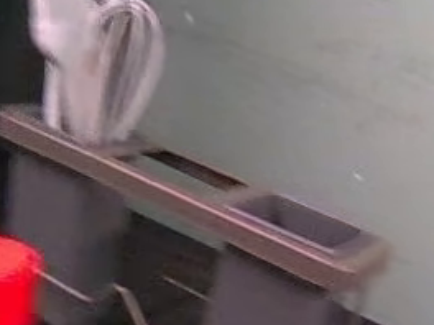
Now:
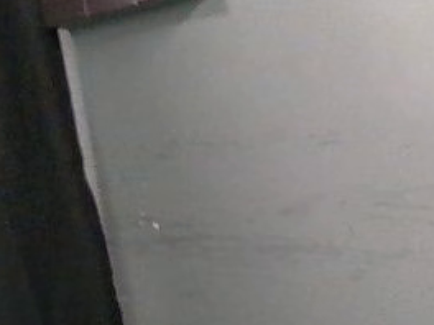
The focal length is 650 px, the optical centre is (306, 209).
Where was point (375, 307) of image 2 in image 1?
[367, 157]
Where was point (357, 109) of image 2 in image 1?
out of view
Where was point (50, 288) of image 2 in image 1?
hidden
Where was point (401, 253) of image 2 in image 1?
[409, 119]
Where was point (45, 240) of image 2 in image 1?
out of view
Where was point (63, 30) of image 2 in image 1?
out of view
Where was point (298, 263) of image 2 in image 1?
[313, 97]
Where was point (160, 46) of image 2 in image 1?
out of view
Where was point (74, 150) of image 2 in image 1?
out of view
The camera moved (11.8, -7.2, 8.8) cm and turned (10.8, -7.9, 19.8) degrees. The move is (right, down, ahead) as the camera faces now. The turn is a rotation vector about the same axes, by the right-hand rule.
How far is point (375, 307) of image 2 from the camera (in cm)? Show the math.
In image 1: (367, 157)
Lens distortion: small
Corrected for the turn = (367, 157) rotated by (-10.8, 7.9, -19.8) degrees = (457, 244)
Parallax in x = 457 - 375 = 82 px
Pixels from centre = 457 - 306 = 151 px
Depth = (focal length * move right - pixels from centre * move ahead) / parallax = (650 * 11.8 - 151 * 8.8) / 82 = (7670 - 1328.8) / 82 = 6341.2 / 82 = 77.3 cm
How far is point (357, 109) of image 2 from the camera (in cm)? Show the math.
In image 1: out of view, so can't triangulate
Estimated depth: about 73.7 cm
